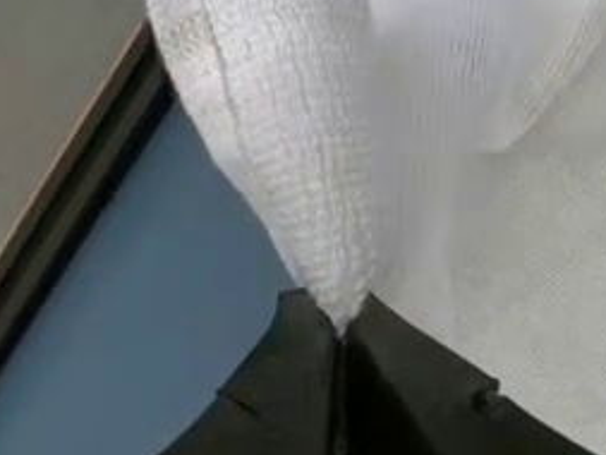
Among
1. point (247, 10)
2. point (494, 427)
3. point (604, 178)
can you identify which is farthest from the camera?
point (604, 178)

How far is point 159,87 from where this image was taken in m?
0.288

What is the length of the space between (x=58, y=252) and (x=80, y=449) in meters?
0.081

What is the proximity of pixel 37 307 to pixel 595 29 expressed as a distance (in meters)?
0.236

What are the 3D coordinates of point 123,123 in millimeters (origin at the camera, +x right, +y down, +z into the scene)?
(-69, -40, 291)

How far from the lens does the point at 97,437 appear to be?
309 millimetres

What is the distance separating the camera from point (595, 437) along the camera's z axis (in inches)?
10.76

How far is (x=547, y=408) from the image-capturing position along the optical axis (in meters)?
0.276

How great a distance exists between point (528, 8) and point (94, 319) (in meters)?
0.202

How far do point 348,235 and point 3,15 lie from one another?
50.23 inches

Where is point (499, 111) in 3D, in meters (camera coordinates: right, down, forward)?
(0.068, -0.041, 0.274)

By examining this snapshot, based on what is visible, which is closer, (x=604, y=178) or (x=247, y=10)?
(x=247, y=10)

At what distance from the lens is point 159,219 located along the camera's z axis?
0.304 meters

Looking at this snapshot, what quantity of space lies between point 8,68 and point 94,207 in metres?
1.038

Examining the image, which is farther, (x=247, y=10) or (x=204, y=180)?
(x=204, y=180)

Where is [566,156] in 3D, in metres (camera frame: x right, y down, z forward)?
(0.091, -0.025, 0.275)

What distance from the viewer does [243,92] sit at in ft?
0.346

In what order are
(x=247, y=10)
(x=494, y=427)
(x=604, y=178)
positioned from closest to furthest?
(x=494, y=427) → (x=247, y=10) → (x=604, y=178)

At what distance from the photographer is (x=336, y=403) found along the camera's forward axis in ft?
0.292

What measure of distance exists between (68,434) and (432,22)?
212mm

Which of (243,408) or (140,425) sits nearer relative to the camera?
(243,408)

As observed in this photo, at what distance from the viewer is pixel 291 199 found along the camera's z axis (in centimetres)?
10.4

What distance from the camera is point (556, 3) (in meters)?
0.274
